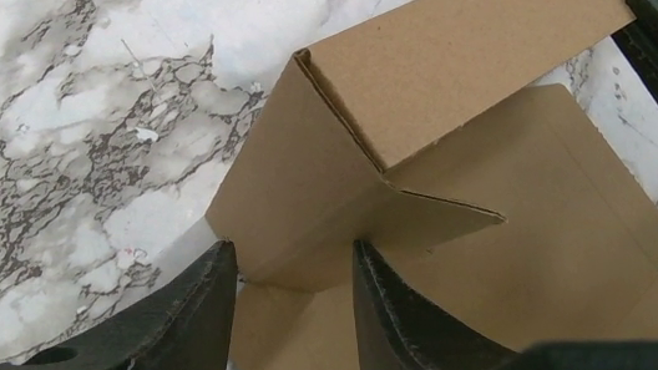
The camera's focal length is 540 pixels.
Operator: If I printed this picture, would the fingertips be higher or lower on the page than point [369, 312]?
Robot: higher
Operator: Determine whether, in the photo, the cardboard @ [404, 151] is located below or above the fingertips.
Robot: above
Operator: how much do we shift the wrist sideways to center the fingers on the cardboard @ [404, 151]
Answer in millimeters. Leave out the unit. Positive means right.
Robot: 24
